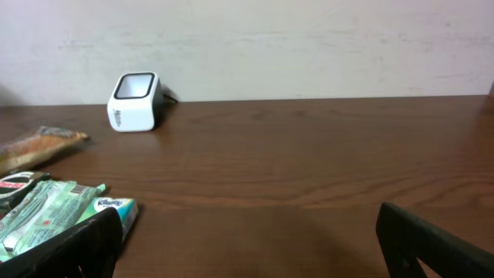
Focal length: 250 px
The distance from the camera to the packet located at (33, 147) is 37.8 centimeters.
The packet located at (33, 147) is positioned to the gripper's left.
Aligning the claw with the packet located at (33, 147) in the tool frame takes 32.4 centimeters to the left and 9.9 centimeters down.
